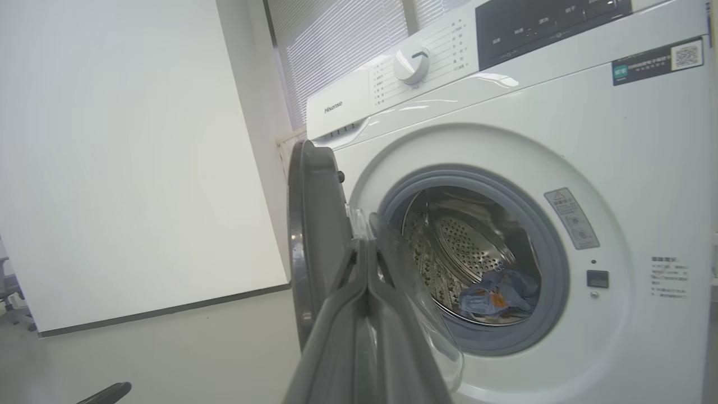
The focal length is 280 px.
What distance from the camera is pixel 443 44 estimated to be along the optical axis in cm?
36.2

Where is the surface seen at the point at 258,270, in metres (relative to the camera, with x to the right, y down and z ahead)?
(-0.515, 0.368, 1.446)

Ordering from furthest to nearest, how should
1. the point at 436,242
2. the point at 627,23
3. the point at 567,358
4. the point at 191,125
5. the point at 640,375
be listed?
the point at 191,125 > the point at 436,242 > the point at 567,358 > the point at 640,375 > the point at 627,23

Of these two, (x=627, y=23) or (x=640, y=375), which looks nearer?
(x=627, y=23)

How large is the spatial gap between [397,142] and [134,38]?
1.471m

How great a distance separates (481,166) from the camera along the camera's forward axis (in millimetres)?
366

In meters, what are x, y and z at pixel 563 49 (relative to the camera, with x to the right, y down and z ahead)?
(0.215, -0.157, 0.274)

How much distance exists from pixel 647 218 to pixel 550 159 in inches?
4.10

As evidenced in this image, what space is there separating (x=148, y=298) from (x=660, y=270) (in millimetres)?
1947

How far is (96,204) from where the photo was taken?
4.478 feet

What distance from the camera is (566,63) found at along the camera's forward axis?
0.275m

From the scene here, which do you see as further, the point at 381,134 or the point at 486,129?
the point at 381,134

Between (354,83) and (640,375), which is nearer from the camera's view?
(640,375)

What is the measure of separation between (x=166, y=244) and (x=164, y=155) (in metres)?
0.464

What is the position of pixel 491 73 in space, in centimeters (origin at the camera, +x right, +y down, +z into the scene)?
(16.4, -15.4, 32.7)

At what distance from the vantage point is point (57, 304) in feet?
4.795

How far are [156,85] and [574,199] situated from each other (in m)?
1.604

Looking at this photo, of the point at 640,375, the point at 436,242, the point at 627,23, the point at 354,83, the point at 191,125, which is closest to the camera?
the point at 627,23

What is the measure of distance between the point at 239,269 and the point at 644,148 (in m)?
1.549

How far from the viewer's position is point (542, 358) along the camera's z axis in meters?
0.367

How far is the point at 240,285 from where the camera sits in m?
1.465

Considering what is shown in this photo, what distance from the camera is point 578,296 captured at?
0.322 m

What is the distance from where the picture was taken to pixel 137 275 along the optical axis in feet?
4.753
